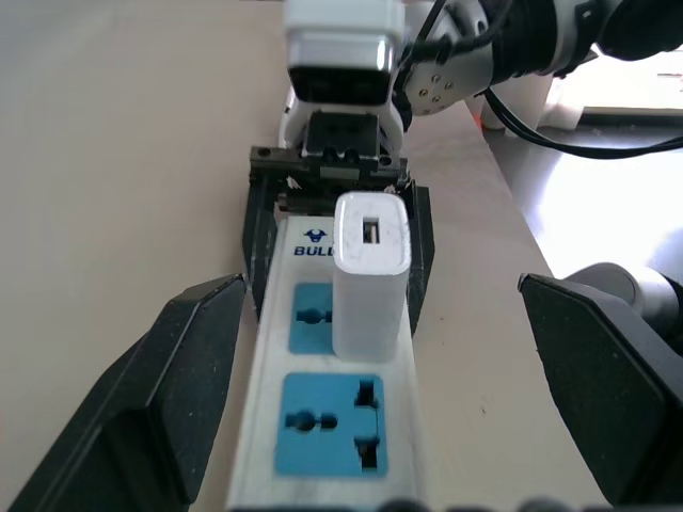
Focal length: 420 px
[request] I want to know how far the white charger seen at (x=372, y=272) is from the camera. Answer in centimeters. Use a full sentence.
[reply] The white charger seen at (x=372, y=272) is at a depth of 11.7 cm.
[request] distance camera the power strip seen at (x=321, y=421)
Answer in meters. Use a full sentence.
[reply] Measured from the camera, the power strip seen at (x=321, y=421) is 0.131 m away.
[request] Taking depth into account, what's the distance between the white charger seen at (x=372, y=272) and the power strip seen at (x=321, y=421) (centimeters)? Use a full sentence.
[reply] The distance of the white charger seen at (x=372, y=272) from the power strip seen at (x=321, y=421) is about 5.2 cm.
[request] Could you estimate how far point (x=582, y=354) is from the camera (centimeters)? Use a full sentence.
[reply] Along the camera's viewing axis, point (x=582, y=354) is 7.9 cm out.
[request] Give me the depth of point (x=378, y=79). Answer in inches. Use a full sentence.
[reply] Relative to the camera, point (x=378, y=79) sits at a depth of 6.7 in.
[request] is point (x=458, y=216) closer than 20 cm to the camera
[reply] no
